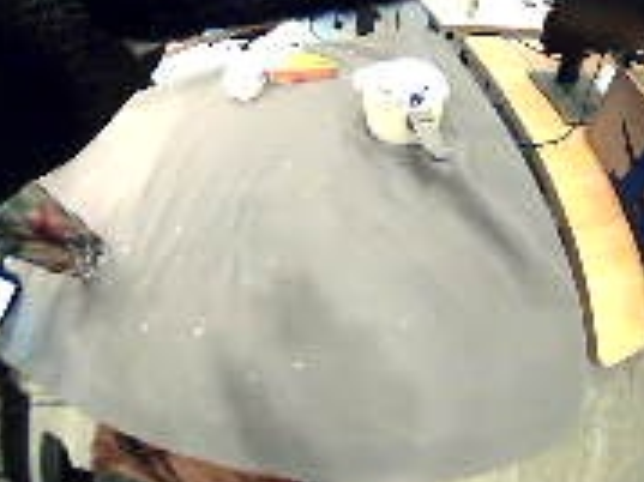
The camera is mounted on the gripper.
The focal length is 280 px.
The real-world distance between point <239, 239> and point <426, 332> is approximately 25.6 cm.
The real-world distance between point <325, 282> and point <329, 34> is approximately 60.0 cm.
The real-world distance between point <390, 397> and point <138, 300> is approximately 33.7 cm.
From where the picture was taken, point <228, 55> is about 56.7 cm away.
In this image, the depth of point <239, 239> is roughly 36.1 cm.
